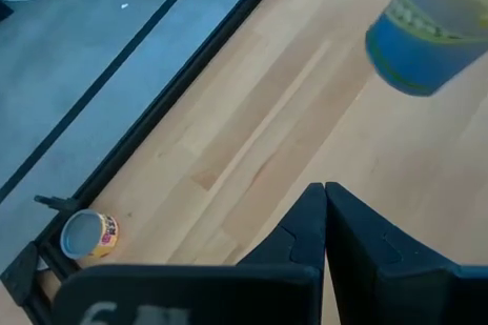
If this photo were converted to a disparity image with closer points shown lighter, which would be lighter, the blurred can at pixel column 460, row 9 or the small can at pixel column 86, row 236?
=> the blurred can
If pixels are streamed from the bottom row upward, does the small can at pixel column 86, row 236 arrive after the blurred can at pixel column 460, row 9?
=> no
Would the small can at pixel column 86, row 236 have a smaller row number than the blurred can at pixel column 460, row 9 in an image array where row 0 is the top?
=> no
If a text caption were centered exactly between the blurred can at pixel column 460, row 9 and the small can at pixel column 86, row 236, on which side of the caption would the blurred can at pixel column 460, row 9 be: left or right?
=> right
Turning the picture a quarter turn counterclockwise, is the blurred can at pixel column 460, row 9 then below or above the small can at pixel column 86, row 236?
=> above
